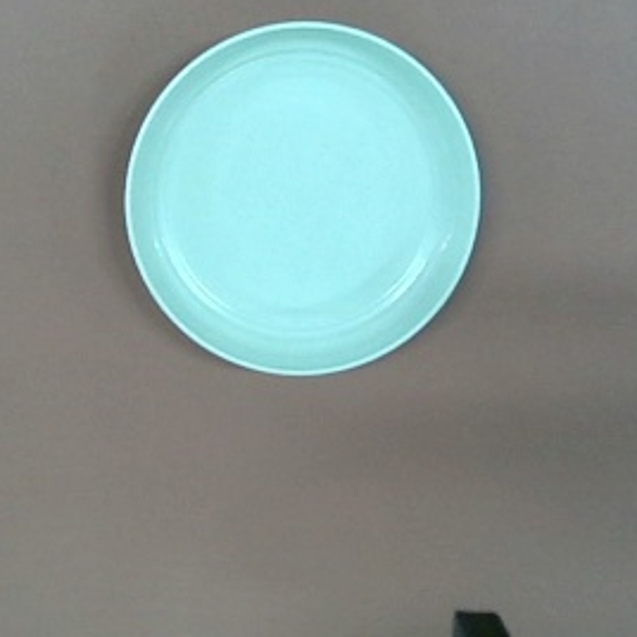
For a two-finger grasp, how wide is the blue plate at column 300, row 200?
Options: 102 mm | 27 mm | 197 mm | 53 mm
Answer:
197 mm
